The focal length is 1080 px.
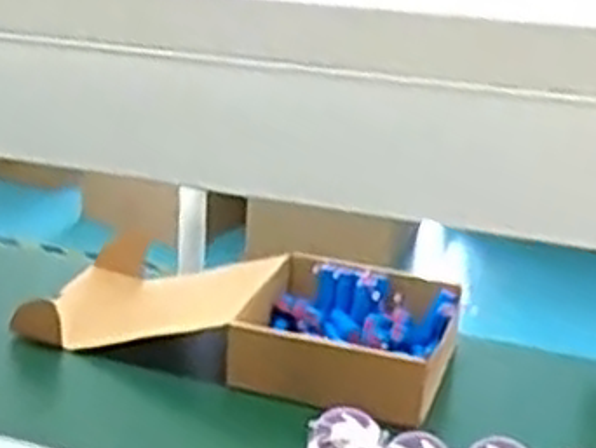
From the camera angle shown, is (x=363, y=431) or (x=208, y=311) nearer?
(x=363, y=431)

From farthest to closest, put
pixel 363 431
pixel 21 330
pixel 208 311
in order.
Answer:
pixel 208 311 > pixel 21 330 > pixel 363 431

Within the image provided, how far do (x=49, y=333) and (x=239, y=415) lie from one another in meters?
0.211

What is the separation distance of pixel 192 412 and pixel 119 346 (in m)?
0.117

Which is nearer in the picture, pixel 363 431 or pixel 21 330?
pixel 363 431

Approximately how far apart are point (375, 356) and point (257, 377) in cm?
11.5

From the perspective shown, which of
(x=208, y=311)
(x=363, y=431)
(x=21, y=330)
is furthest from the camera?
(x=208, y=311)

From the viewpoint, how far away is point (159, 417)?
1.096 meters

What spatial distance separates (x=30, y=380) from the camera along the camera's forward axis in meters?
1.108

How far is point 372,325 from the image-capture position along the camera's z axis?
1.138m

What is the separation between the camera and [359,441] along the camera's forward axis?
90.5 centimetres

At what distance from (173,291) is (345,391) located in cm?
30.3

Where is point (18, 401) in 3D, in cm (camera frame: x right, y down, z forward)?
(-29.1, 18.5, 111.2)

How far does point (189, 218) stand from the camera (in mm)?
1488

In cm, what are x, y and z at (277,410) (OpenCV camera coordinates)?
(-2.0, 18.0, 106.0)

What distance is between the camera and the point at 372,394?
1025 mm

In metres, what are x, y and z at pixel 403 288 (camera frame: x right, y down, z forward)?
(0.109, 0.067, 1.153)

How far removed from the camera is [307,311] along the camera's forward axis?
1167 mm

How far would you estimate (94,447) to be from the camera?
1.093 m

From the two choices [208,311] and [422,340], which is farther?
[208,311]

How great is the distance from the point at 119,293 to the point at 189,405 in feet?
0.697

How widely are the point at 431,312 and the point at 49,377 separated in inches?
15.78

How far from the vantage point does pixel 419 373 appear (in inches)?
40.30
